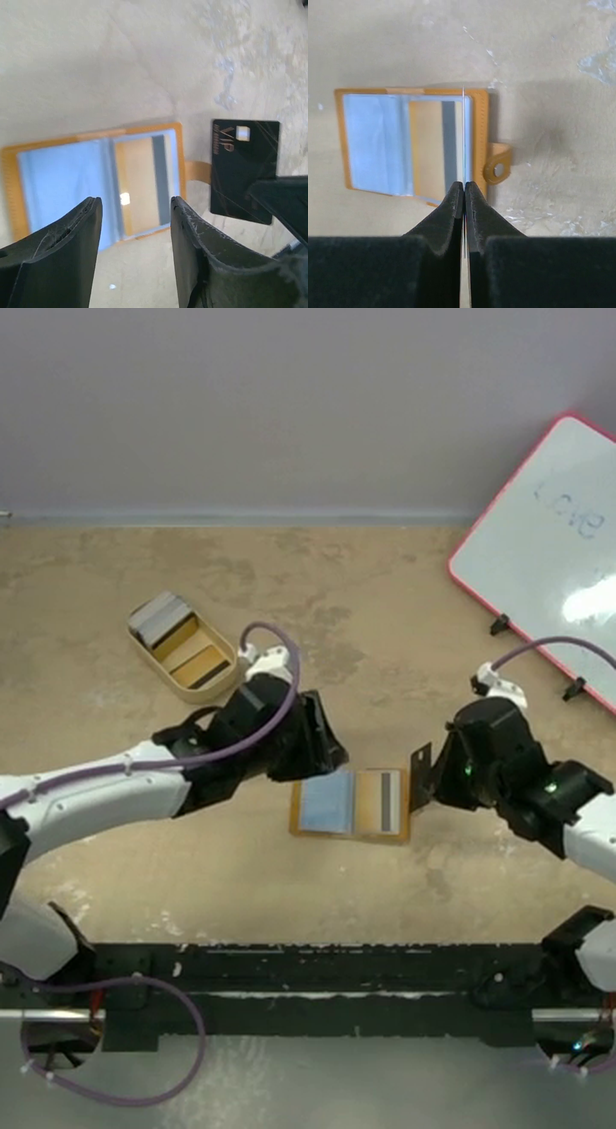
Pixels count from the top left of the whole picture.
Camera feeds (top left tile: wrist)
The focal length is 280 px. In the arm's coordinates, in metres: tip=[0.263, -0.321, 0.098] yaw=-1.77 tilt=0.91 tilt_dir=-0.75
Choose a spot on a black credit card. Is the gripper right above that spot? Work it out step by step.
Black credit card: pixel (244, 170)
Spot straight below the gripper: (78, 179)
Error right in the picture ≈ 0.111 m
Error up in the picture ≈ 0.008 m
Picture right, in the arm's axes = (cos(yaw), sin(yaw)) = (cos(-1.77), sin(-1.77)) = (-0.198, -0.980)
Picture up, in the arm's axes = (-sin(yaw), cos(yaw)) = (0.980, -0.198)
Move = error right * picture right + error up * picture up = 0.111 * (-0.198, -0.980) + 0.008 * (0.980, -0.198) = (-0.014, -0.110) m
Target = tip + move = (0.263, -0.321) + (-0.014, -0.110) = (0.249, -0.431) m
Length of the move = sqrt((-0.014)^2 + (-0.110)^2) = 0.111 m
Lined up (within 0.02 m)? 0.111 >= 0.02, so no
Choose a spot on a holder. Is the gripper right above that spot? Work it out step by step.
Holder: pixel (135, 208)
Spot straight below the gripper: (78, 179)
Error right in the picture ≈ 0.056 m
Error up in the picture ≈ -0.034 m
Picture right, in the arm's axes = (cos(yaw), sin(yaw)) = (cos(-1.77), sin(-1.77)) = (-0.198, -0.980)
Picture up, in the arm's axes = (-sin(yaw), cos(yaw)) = (0.980, -0.198)
Move = error right * picture right + error up * picture up = 0.056 * (-0.198, -0.980) + (-0.034) * (0.980, -0.198) = (-0.044, -0.048) m
Target = tip + move = (0.263, -0.321) + (-0.044, -0.048) = (0.219, -0.369) m
Length of the move = sqrt((-0.044)^2 + (-0.048)^2) = 0.065 m
Lined up (within 0.02 m)? 0.065 >= 0.02, so no
